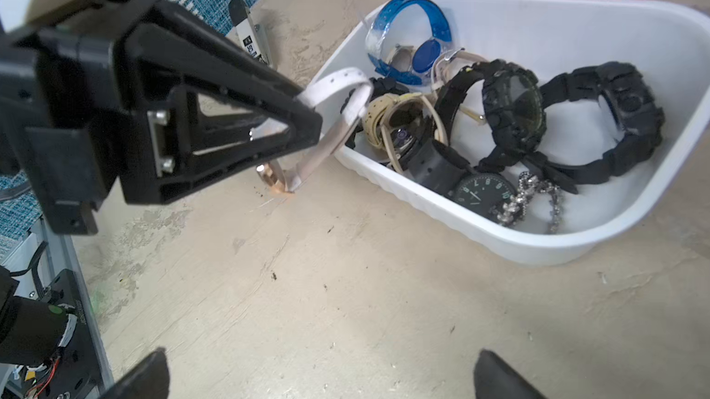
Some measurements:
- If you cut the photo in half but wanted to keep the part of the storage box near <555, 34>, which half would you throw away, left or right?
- Left
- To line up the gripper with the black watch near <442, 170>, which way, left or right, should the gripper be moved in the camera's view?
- Right
